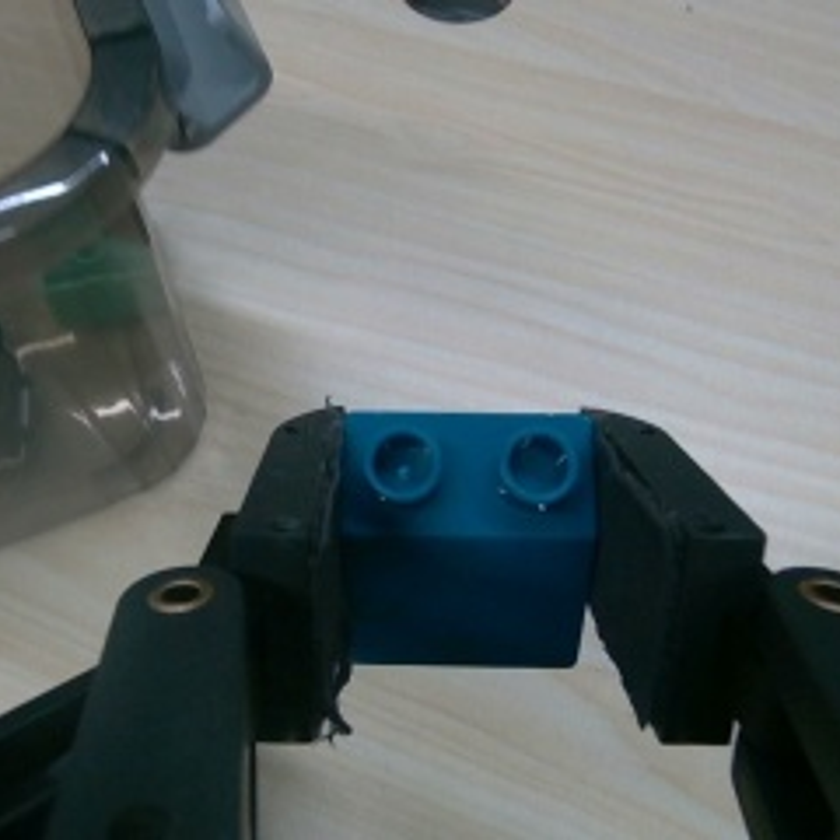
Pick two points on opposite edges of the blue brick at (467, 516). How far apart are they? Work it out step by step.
Actual span ≈ 3.2 cm
Edge pixels: (467, 414), (467, 663)
Apparent span = 663 - 414 = 249 px
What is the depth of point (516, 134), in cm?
28.5
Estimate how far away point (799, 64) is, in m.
0.301
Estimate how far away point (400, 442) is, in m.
0.094
